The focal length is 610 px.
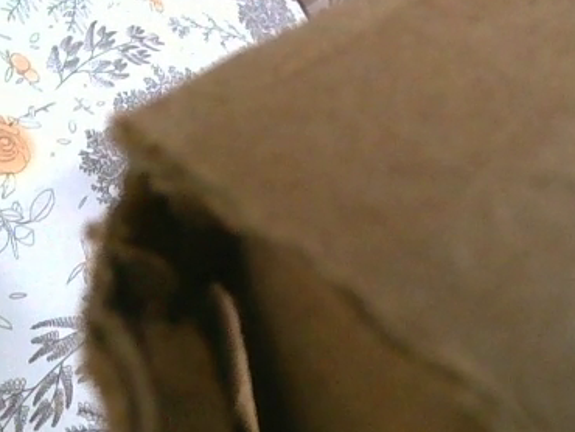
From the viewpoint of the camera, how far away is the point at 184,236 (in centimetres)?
6.7

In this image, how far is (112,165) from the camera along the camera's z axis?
0.32 meters

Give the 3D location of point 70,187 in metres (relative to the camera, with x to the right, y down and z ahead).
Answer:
(-0.102, -0.013, 0.291)

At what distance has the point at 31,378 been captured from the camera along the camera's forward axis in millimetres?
235

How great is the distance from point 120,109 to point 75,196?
0.07m

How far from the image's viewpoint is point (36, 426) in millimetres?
228

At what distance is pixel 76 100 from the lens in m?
0.32

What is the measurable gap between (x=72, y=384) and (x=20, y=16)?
0.19 metres

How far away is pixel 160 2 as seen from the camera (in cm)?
42.5

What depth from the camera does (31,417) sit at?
0.23 metres

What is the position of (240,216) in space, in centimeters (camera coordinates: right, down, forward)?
(-0.5, 0.0, 6.7)

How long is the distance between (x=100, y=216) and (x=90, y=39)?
0.11 meters

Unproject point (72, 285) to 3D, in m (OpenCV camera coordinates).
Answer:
(-0.093, 0.030, 0.268)

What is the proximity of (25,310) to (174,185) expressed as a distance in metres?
0.20

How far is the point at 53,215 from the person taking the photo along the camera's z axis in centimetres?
27.6

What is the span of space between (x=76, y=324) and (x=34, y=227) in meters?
0.04

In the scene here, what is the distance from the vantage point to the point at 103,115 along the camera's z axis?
330 millimetres
